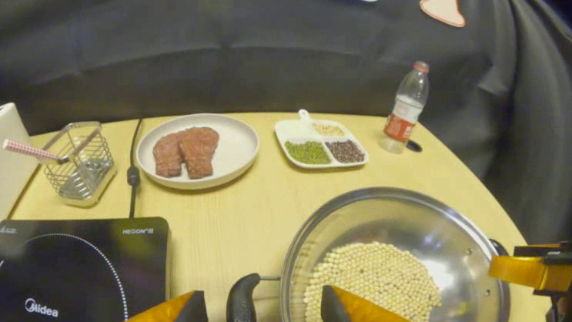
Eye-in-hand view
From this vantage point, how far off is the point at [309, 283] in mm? 222
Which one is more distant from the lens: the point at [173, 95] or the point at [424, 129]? point at [424, 129]
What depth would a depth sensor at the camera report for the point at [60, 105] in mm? 393
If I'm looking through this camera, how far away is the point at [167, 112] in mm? 521
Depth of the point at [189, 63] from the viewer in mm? 461
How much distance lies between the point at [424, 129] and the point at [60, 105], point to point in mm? 997
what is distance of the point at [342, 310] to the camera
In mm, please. 106
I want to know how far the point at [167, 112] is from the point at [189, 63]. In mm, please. 145
